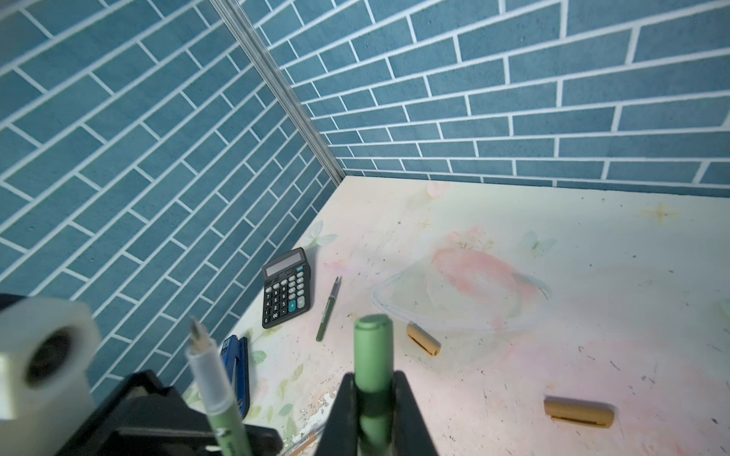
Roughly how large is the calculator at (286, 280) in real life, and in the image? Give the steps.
True span ~ 14.9 cm
Opposite edges: (286, 253), (286, 320)
Apparent span = 320 - 253 = 67 px
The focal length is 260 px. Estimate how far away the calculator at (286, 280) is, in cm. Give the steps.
Depth = focal length * true span / apparent span = 260 * 14.9 / 67 = 57.8 cm
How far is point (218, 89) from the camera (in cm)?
54.5
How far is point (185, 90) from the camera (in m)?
0.503
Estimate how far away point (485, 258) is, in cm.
41.9
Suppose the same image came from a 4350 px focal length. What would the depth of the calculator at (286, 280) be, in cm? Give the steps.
Depth = focal length * true span / apparent span = 4350 * 14.9 / 67 = 967.4 cm
